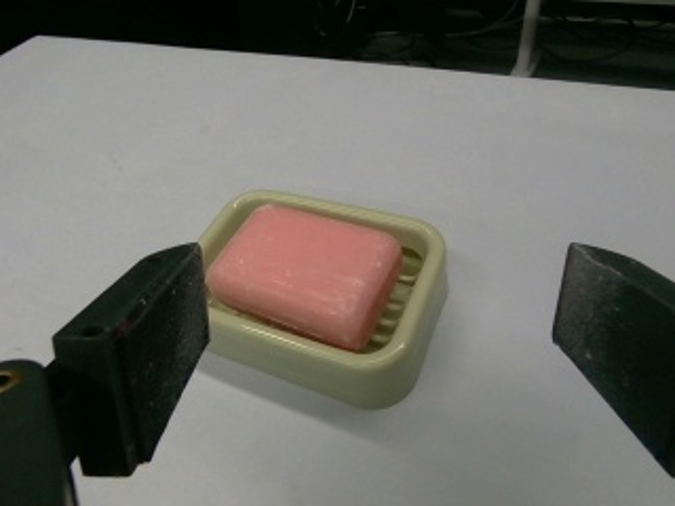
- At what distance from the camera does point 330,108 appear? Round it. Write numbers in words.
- Thirty-six centimetres
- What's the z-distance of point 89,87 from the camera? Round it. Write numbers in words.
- Forty-five centimetres
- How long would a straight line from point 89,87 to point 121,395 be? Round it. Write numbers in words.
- Forty-seven centimetres
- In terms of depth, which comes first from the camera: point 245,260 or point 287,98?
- Point 245,260
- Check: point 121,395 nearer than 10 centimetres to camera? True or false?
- True
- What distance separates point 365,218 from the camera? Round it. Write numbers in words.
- Twenty-three centimetres
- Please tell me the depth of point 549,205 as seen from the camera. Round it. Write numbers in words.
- Twenty-six centimetres
